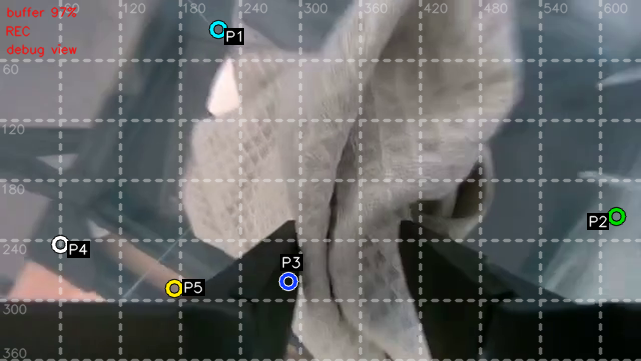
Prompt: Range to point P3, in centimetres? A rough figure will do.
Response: 8 centimeters

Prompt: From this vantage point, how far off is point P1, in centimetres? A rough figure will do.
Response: 25 centimeters

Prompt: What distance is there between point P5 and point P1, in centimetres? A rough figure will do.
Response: 21 centimeters

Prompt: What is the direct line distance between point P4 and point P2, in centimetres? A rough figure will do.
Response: 46 centimeters

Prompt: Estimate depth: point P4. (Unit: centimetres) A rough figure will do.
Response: 28 centimeters

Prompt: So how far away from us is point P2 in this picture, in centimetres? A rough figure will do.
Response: 25 centimeters

